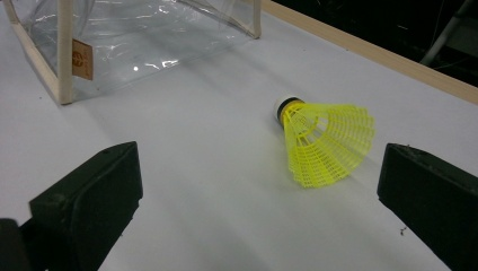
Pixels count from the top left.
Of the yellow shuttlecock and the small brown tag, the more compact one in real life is the small brown tag.
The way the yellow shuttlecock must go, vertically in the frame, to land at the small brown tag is up.
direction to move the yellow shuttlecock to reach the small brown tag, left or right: left
